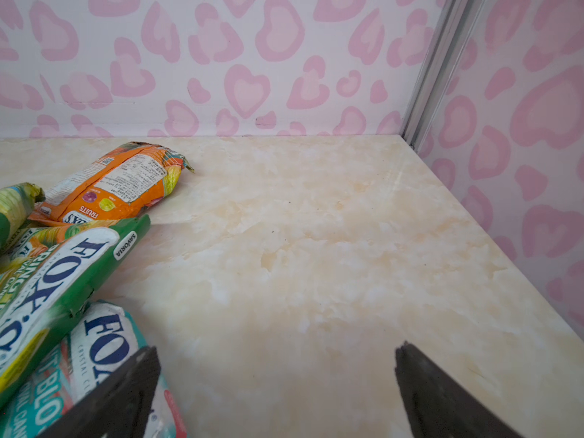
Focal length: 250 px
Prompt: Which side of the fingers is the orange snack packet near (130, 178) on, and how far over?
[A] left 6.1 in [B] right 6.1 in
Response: [A] left 6.1 in

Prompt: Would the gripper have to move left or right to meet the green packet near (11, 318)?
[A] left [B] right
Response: [A] left

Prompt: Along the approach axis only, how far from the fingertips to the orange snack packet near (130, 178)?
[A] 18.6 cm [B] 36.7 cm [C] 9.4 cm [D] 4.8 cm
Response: [A] 18.6 cm

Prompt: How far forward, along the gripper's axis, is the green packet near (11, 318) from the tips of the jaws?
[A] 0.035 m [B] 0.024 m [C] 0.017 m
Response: [A] 0.035 m

